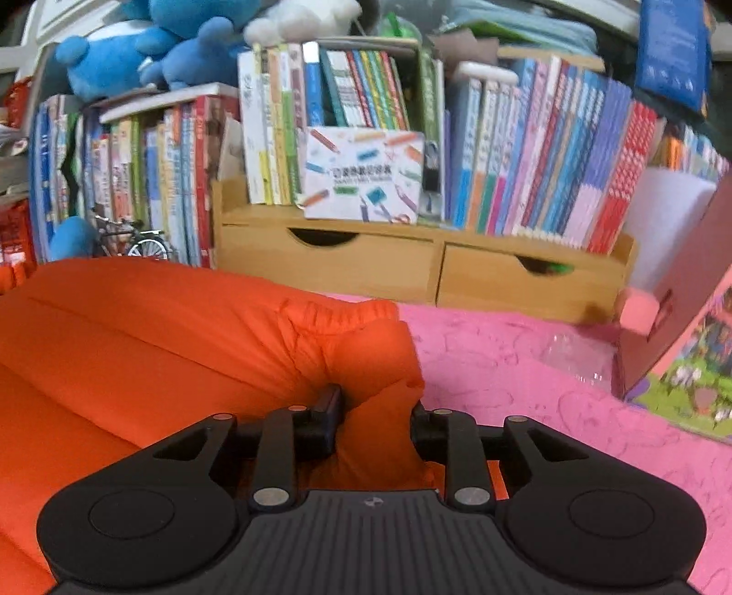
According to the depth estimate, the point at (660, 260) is 274 millimeters from the camera.
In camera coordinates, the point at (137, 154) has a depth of 335 millimeters.
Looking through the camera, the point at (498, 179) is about 321 millimeters away.
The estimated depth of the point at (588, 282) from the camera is 331 millimeters.
